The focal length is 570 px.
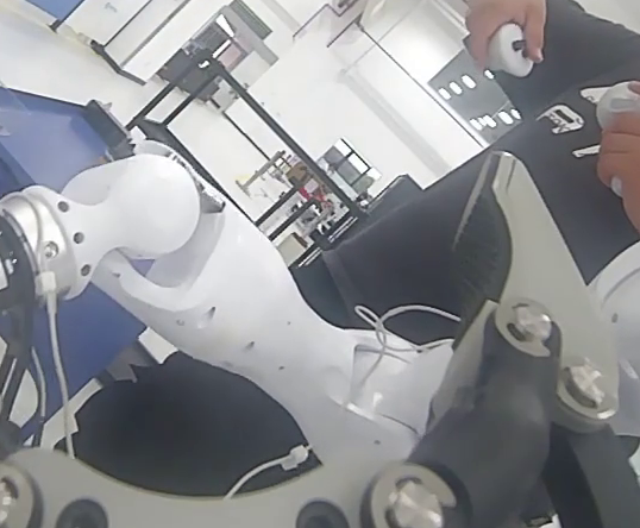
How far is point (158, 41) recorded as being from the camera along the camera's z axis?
19.574ft

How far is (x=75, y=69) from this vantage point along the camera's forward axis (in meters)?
4.950

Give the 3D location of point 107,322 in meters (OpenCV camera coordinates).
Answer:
(-0.243, 0.072, 0.656)

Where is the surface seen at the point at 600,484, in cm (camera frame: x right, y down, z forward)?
(3.7, 2.9, 9.0)

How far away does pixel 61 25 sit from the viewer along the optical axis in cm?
522.1

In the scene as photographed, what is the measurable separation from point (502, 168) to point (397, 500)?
0.075 metres

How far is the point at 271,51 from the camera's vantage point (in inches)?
278.56

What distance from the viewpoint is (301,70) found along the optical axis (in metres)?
7.237

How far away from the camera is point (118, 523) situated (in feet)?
0.215

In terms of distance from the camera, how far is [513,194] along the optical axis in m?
0.118

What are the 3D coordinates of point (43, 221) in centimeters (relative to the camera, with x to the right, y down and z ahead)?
(-17.8, -2.4, 34.9)

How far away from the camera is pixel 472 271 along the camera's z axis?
0.117m

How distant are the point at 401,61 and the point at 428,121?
0.889 m

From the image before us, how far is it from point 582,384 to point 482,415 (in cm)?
1.9

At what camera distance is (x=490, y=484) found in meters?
0.078

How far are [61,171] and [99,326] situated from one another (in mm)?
254
